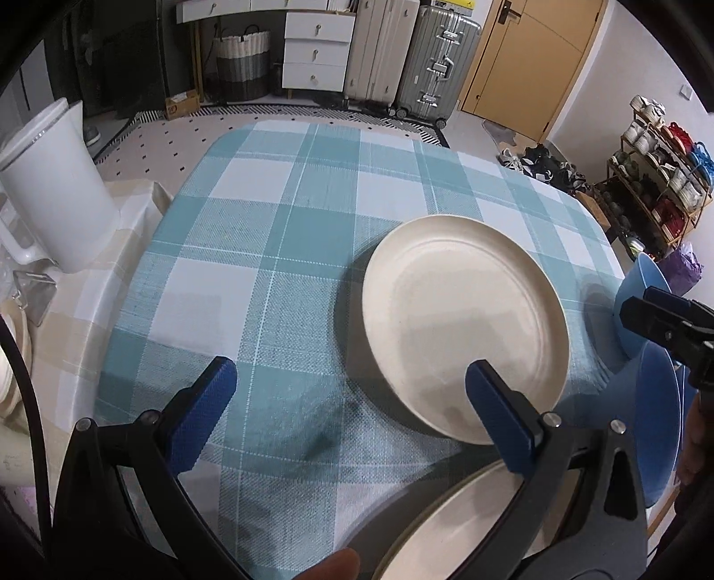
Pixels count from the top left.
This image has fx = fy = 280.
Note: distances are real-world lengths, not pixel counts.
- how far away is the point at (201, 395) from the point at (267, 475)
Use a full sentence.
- Taking depth into account, the point at (267, 475) and the point at (201, 395) are 4.7 inches apart.
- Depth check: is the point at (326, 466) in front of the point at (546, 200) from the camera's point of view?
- yep
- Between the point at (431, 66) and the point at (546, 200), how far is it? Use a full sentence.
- distance from the point at (546, 200) to the point at (431, 66) is roughly 54.0 inches
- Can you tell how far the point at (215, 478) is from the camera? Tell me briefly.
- The point at (215, 478) sits 5.3 inches from the camera.
